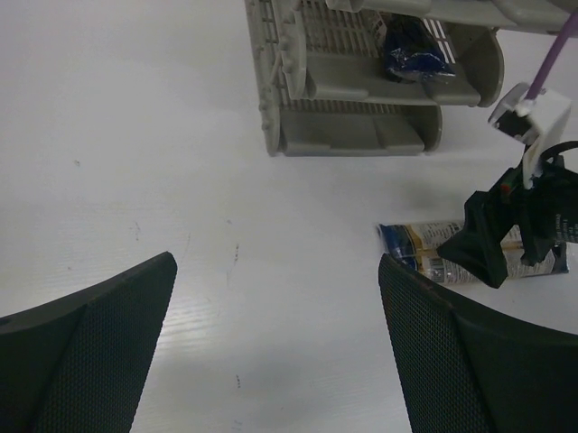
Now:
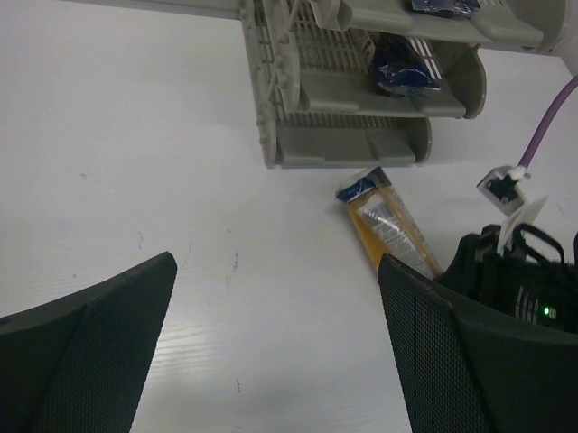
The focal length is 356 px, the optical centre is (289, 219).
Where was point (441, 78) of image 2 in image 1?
[455, 62]
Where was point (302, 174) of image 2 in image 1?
[306, 162]
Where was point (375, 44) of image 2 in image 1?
[387, 25]
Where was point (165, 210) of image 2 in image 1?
[164, 200]
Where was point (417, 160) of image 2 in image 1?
[426, 148]
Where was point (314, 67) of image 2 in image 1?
[321, 48]
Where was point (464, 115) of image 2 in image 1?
[479, 102]
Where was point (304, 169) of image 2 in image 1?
[309, 157]
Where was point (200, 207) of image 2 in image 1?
[200, 197]
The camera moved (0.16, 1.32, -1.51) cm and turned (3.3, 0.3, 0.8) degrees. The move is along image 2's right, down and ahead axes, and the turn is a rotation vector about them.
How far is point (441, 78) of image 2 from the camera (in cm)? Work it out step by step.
Same point in image 1: (455, 62)
Lens distortion: small
Without the rotation = (455, 62) rotated by (-3.3, -0.3, -0.8) degrees = (447, 84)
Disparity in x = 447 - 441 = 6 px, too small to triangulate
Depth ~ 44.1 cm
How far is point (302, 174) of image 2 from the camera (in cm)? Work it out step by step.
Same point in image 1: (306, 162)
Lens distortion: small
Without the rotation = (306, 162) rotated by (-3.3, -0.3, -0.8) degrees = (303, 183)
Disparity in y = 183 - 174 = 9 px, too small to triangulate
Depth ~ 47.5 cm
